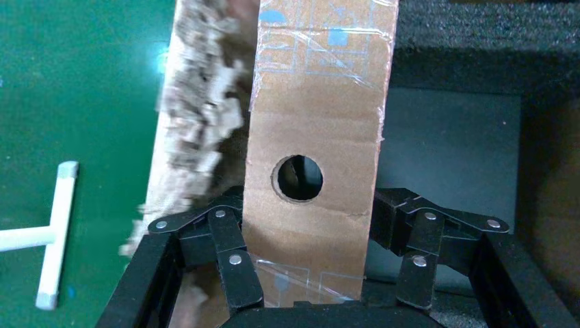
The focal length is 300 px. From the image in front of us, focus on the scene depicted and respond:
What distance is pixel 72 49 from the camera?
16.12 inches

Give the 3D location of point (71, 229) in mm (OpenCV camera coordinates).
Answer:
(-307, 86, 413)

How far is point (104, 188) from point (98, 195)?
1.4 cm

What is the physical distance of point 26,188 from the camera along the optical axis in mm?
423

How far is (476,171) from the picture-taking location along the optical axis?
0.322m

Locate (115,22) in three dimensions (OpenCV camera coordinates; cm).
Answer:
(-23.7, -19.6, 39.7)

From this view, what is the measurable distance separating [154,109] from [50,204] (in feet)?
0.683

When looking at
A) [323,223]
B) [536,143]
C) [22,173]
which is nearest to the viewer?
[323,223]

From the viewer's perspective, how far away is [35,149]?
42.1cm

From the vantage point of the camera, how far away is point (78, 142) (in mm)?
409

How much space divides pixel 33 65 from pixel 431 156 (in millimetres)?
549

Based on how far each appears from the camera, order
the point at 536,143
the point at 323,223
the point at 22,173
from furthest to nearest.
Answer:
the point at 22,173 → the point at 536,143 → the point at 323,223

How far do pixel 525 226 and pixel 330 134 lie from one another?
1.004ft

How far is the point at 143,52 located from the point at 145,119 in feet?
0.294

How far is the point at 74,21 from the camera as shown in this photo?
0.409 metres

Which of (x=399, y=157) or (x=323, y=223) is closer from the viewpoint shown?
(x=323, y=223)

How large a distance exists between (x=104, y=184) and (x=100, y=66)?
0.160 metres

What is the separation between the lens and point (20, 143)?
42.5 centimetres

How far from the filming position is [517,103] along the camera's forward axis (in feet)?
1.023

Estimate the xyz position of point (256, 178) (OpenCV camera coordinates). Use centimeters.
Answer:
(-1.4, 0.5, 12.7)

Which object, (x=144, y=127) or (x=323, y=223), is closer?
(x=323, y=223)

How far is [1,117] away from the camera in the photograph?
430 millimetres

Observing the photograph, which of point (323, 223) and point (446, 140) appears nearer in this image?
point (323, 223)
